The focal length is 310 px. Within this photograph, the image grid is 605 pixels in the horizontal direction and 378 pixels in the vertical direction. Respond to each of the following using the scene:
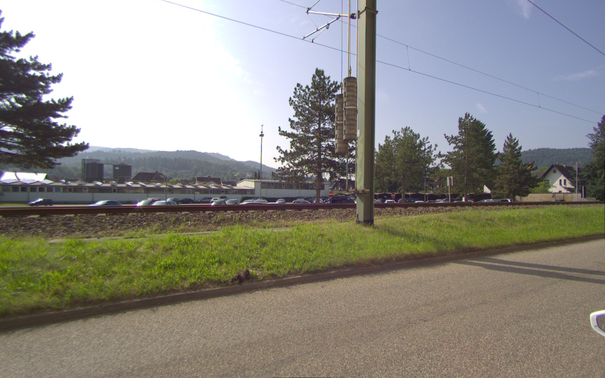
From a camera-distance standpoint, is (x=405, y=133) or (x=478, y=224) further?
(x=405, y=133)

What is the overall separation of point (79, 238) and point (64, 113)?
19.5 m

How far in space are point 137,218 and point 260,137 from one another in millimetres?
54769

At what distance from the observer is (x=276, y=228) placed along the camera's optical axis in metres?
7.24

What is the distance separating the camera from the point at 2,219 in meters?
6.44

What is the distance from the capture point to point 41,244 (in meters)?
4.73

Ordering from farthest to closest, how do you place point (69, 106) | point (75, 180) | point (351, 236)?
point (75, 180) > point (69, 106) > point (351, 236)

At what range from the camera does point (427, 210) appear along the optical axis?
1177 cm

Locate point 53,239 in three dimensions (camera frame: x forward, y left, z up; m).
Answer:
(5.41, 4.39, -0.80)

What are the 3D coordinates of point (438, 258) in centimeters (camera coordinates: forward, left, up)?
(697, -301, -146)

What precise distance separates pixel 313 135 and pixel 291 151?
2.52 m

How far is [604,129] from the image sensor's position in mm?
65328

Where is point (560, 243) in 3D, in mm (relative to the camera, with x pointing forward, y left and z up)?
(9371, -7727, -1523)

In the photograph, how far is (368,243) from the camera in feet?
22.8

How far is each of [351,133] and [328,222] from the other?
2422 millimetres

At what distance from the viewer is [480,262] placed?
6712mm

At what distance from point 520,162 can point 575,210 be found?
1489 inches

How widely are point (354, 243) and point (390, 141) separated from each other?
2960 centimetres

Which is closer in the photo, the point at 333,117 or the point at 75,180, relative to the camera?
the point at 333,117

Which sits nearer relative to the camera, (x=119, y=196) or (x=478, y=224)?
(x=478, y=224)

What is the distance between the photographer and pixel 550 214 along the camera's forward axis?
12.8 metres

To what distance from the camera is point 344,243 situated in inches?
265

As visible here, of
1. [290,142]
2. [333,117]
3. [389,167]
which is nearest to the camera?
[333,117]
